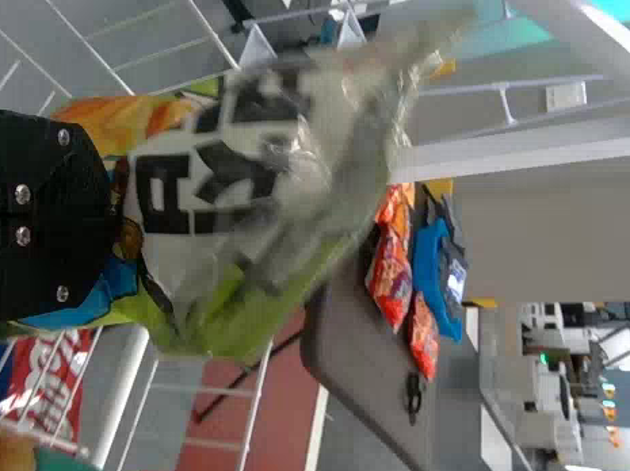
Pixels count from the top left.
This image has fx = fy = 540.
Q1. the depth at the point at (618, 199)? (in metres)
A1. 1.65 metres

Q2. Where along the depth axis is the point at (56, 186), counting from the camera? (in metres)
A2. 0.14 metres

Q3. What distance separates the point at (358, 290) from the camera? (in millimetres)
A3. 1101 millimetres

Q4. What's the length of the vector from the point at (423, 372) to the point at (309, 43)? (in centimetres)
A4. 189 centimetres

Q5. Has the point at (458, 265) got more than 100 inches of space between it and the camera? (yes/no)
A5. no

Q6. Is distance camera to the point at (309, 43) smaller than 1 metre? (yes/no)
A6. no

